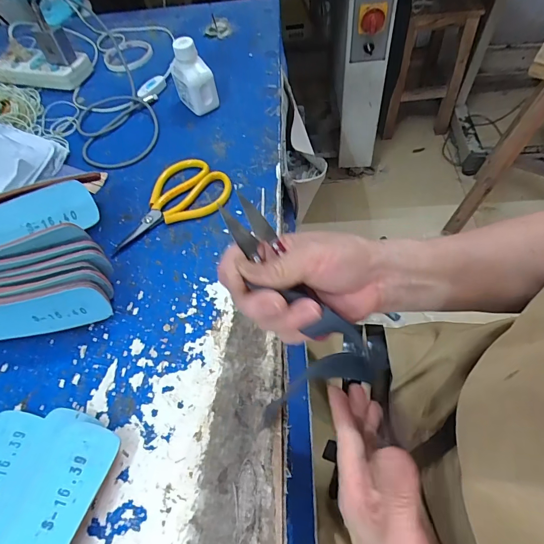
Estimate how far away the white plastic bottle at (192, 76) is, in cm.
54.8
